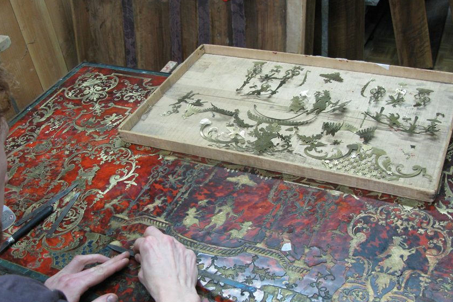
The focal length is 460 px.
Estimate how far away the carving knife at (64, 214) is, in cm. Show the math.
Edge pixels: (78, 191), (48, 235)
Physical size across the view ≈ 18.0 cm
Size in pixels = √((78 − 48)² + (235 − 191)²) = 53 px
Depth = focal length × physical size / size in pixels = 460 × 18.0 / 53 = 156.2 cm
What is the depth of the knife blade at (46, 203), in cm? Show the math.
Edge pixels: (16, 225), (78, 183)
Physical size across the view ≈ 26.6 cm
Size in pixels = √((78 − 16)² + (225 − 183)²) = 75 px
Depth = focal length × physical size / size in pixels = 460 × 26.6 / 75 = 163.1 cm
